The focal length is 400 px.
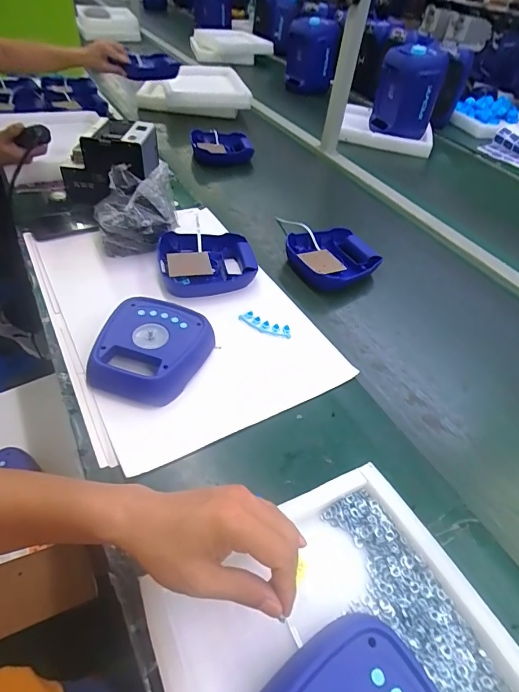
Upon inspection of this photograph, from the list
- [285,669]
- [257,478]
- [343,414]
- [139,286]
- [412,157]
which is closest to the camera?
[285,669]

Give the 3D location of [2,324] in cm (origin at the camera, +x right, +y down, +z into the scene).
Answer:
(-80.3, -6.8, 124.1)

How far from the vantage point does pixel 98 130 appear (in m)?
0.81

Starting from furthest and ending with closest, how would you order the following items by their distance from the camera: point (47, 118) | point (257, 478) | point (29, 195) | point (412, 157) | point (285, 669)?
1. point (412, 157)
2. point (47, 118)
3. point (29, 195)
4. point (257, 478)
5. point (285, 669)

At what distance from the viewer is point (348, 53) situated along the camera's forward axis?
1040mm

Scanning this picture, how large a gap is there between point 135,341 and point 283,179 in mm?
836

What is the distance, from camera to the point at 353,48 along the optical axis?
1.04 meters

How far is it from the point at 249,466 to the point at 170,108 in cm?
131.8

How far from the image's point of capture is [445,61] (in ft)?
4.00

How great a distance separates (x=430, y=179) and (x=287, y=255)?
0.92 meters

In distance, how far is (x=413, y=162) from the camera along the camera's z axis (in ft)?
4.51

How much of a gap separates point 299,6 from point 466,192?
1383 mm

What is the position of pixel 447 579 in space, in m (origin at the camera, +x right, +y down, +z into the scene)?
(0.195, 0.243, 0.412)

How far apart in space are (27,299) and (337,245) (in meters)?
0.99

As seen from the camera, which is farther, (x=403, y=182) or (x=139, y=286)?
(x=403, y=182)

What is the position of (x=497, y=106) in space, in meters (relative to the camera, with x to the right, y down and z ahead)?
(0.966, -0.968, 1.610)

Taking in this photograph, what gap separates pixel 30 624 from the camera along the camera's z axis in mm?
787

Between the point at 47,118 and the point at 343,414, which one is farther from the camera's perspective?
the point at 47,118

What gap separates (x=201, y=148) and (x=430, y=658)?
120.8 centimetres

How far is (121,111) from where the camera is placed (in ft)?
4.47

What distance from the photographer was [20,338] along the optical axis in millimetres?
1267

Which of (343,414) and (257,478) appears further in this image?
(343,414)

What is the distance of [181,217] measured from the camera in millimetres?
932
